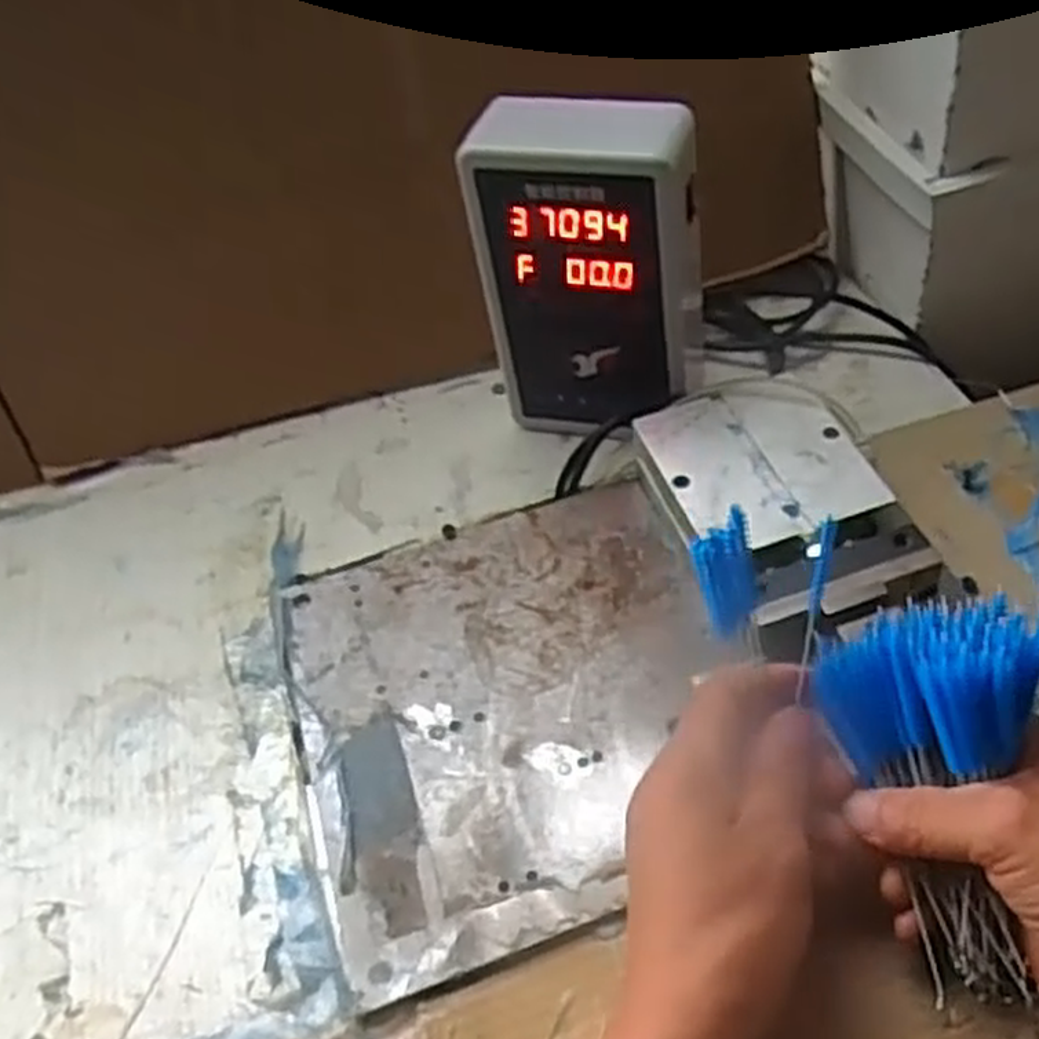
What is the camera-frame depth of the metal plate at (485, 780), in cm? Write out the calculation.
Opposite edges: (305, 794), (747, 652)
Real size across the line of sight: about 21.6 cm
Size in the image = sqrt((747 - 305)^2 + (794 - 652)^2) = 464 px
Focal length: about 1060 px
Depth = focal length * real size / size in the image = 1060 * 21.6 / 464 = 49.3 cm
